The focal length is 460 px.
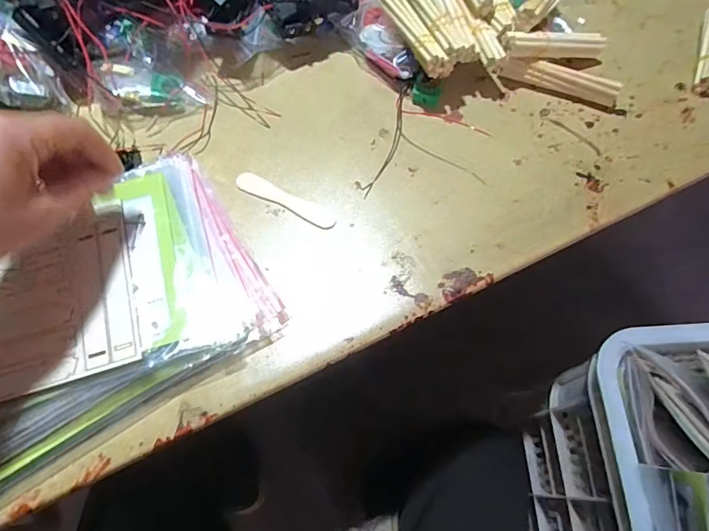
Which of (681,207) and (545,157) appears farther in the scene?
(681,207)

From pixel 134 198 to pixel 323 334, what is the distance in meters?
0.174

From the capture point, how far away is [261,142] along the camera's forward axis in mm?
408

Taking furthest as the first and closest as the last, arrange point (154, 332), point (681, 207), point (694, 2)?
point (681, 207) > point (694, 2) > point (154, 332)

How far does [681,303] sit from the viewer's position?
110.5cm

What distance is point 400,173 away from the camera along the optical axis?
1.283 ft

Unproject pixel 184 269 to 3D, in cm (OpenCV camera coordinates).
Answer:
(-12.0, 0.3, 32.5)

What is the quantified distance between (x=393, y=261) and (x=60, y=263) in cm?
23.9

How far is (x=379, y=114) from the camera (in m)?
0.417

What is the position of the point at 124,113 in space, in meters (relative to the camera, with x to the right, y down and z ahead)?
(-0.208, -0.137, 0.420)

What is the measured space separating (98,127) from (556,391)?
537mm

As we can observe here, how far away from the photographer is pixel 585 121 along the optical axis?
413 mm

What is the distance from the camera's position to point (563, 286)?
4.276 ft

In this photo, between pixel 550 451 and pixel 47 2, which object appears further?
pixel 550 451

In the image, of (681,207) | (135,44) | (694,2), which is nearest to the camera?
(135,44)

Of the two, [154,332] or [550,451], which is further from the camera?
[550,451]

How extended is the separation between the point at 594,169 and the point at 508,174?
2.81 inches

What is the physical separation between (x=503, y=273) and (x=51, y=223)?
301 millimetres

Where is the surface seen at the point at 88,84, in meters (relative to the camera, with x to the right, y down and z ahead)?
(-0.235, -0.160, 0.411)

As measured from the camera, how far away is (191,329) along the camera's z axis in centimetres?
30.3

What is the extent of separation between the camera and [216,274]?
326 millimetres

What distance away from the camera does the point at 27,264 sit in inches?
12.50

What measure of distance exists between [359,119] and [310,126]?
0.145 ft
